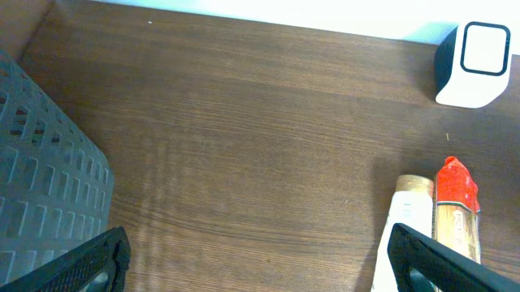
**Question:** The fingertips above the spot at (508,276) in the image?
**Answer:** yes

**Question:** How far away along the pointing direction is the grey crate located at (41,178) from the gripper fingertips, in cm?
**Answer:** 13.2cm

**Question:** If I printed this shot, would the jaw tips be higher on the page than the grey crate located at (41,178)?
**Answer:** no

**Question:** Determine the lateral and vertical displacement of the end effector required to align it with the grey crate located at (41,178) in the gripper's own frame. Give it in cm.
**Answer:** left 20.3cm, then down 6.0cm

